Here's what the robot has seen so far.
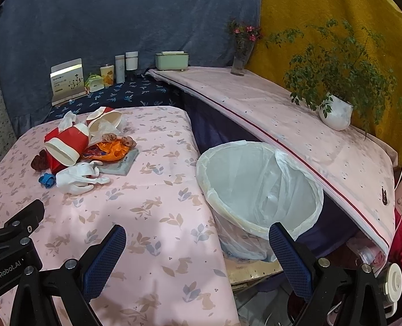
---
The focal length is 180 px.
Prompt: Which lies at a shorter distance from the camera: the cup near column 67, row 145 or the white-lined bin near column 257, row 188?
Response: Comparing the cup near column 67, row 145 with the white-lined bin near column 257, row 188, the nearer to the camera is the cup.

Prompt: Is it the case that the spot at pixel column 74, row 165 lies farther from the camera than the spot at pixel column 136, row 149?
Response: No.

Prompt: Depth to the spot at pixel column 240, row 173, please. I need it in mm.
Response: Measured from the camera, the spot at pixel column 240, row 173 is 457 mm away.

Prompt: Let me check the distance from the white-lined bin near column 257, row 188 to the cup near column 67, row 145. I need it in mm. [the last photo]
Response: A string stretched from the white-lined bin near column 257, row 188 to the cup near column 67, row 145 would measure 465 mm.

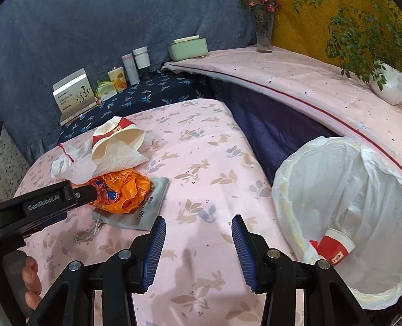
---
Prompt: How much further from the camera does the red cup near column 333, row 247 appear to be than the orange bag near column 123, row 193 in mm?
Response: How much farther the red cup near column 333, row 247 is than the orange bag near column 123, row 193 from the camera: 61 mm.

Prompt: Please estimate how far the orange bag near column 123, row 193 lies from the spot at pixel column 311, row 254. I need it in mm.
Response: The vector from the orange bag near column 123, row 193 to the spot at pixel column 311, row 254 has a length of 214 mm.

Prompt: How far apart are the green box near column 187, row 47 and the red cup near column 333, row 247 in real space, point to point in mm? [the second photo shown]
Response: The straight-line distance between the green box near column 187, row 47 and the red cup near column 333, row 247 is 971 mm.

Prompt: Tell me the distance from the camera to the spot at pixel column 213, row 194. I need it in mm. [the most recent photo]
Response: By my estimate, the spot at pixel column 213, row 194 is 207 mm from the camera.

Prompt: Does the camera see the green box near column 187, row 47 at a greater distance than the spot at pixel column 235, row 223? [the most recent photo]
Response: Yes.

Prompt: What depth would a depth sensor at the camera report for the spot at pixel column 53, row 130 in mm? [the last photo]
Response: The photo places the spot at pixel column 53, row 130 at a depth of 715 mm.

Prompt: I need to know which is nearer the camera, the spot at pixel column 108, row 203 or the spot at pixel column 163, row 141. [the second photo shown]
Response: Comparing the spot at pixel column 108, row 203 with the spot at pixel column 163, row 141, the nearer to the camera is the spot at pixel column 108, row 203.

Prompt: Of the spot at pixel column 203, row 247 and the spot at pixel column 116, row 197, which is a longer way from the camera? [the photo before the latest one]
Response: Comparing how far the spot at pixel column 203, row 247 and the spot at pixel column 116, row 197 are from the camera, the farther is the spot at pixel column 116, row 197.

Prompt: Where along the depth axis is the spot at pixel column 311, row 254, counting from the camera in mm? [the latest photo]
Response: The distance from the camera to the spot at pixel column 311, row 254 is 117 mm.

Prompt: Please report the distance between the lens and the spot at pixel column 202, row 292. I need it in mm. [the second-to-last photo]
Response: From the lens, the spot at pixel column 202, row 292 is about 170 mm away.

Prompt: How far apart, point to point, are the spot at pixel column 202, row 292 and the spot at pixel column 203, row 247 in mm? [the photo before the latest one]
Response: Between the spot at pixel column 202, row 292 and the spot at pixel column 203, row 247, the distance is 64 mm.

